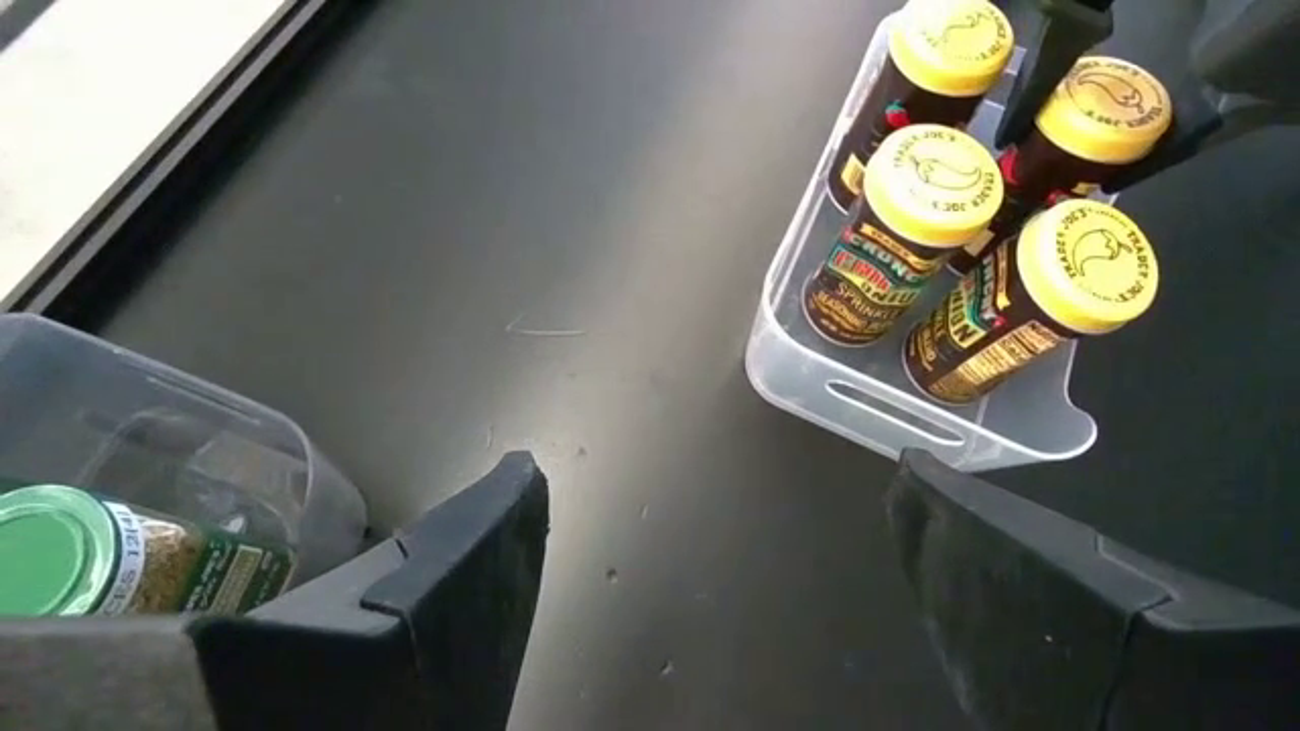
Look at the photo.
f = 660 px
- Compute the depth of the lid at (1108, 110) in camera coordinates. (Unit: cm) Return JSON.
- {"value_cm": 25.6}
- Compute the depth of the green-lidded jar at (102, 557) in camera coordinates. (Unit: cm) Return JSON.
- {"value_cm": 17.5}
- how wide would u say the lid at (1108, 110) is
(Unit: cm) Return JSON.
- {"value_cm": 4.3}
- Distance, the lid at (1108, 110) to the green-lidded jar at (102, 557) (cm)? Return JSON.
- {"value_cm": 37.0}
